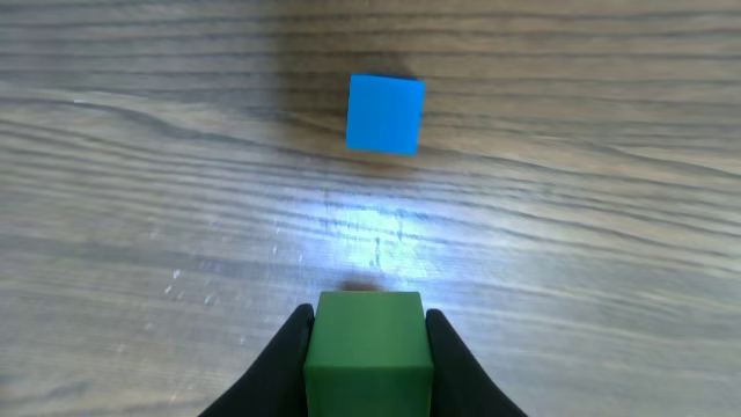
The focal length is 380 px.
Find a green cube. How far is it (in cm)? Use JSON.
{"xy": [368, 359], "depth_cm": 7.4}
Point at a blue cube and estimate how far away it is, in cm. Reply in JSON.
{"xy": [387, 99], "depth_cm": 13.2}
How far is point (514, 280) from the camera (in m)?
0.18
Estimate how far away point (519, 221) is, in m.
0.17
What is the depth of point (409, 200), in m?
0.17
